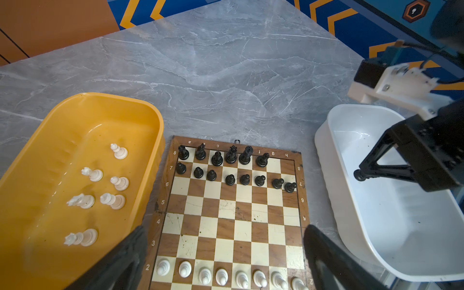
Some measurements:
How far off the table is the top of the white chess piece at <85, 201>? ~3.4cm
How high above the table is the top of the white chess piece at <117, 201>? ~4.3cm
